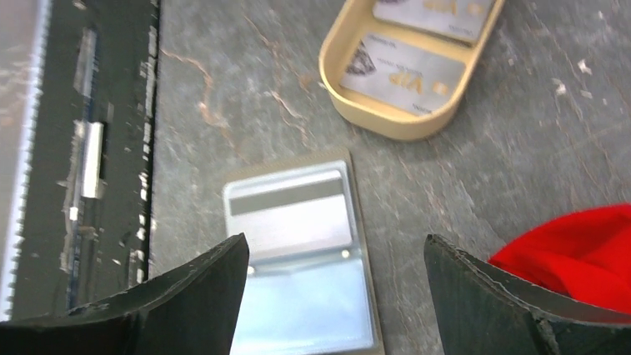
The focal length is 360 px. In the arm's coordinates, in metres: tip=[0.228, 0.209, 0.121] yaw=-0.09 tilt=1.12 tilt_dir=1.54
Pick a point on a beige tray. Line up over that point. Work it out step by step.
Beige tray: pixel (366, 112)
Going straight down, the gripper lands at: (355, 259)
Error right in the image ≈ 0.010 m
Error up in the image ≈ 0.095 m
Image right, in the arm's axes = (cos(yaw), sin(yaw)) = (cos(-0.09), sin(-0.09)) = (0.996, -0.090)
Image up, in the arm's axes = (-sin(yaw), cos(yaw)) = (0.090, 0.996)
Move = error right × image right + error up × image up = 0.010 × (0.996, -0.090) + 0.095 × (0.090, 0.996) = (0.019, 0.094) m
Target = tip + move = (0.228, 0.209) + (0.019, 0.094) = (0.247, 0.303) m
Length of the move = √(0.019² + 0.094²) = 0.096 m
Lined up before the move (within 0.02 m)? 0.096 ≥ 0.02, so no
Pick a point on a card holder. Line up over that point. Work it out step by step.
Card holder: pixel (307, 329)
Going straight down, the gripper lands at: (355, 259)
Error right in the image ≈ -0.029 m
Error up in the image ≈ -0.045 m
Image right, in the arm's axes = (cos(yaw), sin(yaw)) = (cos(-0.09), sin(-0.09)) = (0.996, -0.090)
Image up, in the arm's axes = (-sin(yaw), cos(yaw)) = (0.090, 0.996)
Move = error right × image right + error up × image up = -0.029 × (0.996, -0.090) + (-0.045) × (0.090, 0.996) = (-0.033, -0.042) m
Target = tip + move = (0.228, 0.209) + (-0.033, -0.042) = (0.195, 0.167) m
Length of the move = √((-0.033)² + (-0.042)²) = 0.053 m
Lined up before the move (within 0.02 m)? 0.053 ≥ 0.02, so no
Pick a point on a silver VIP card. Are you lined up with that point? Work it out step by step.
Silver VIP card: pixel (408, 77)
Going straight down, the gripper lands at: (355, 259)
Error right in the image ≈ 0.043 m
Error up in the image ≈ 0.140 m
Image right, in the arm's axes = (cos(yaw), sin(yaw)) = (cos(-0.09), sin(-0.09)) = (0.996, -0.090)
Image up, in the arm's axes = (-sin(yaw), cos(yaw)) = (0.090, 0.996)
Move = error right × image right + error up × image up = 0.043 × (0.996, -0.090) + 0.140 × (0.090, 0.996) = (0.055, 0.136) m
Target = tip + move = (0.228, 0.209) + (0.055, 0.136) = (0.283, 0.345) m
Length of the move = √(0.055² + 0.136²) = 0.147 m
Lined up (within 0.02 m)? 0.147 ≥ 0.02, so no
